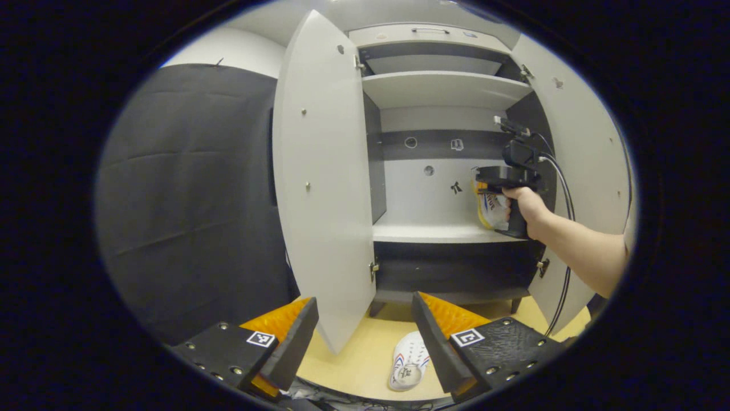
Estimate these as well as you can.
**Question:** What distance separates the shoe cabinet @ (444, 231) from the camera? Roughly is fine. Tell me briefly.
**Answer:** 0.44 m, roughly.

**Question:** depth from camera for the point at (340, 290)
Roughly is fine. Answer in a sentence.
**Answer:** Its depth is about 0.28 m.

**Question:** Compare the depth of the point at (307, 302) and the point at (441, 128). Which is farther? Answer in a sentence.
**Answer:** The point at (441, 128) lies farther out.

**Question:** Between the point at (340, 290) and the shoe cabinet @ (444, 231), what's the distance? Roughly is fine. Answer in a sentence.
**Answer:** I get 0.31 m.

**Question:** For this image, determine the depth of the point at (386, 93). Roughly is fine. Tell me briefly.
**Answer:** Estimated at 0.43 m.

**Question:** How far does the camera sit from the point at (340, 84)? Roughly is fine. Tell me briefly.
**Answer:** 0.26 m.

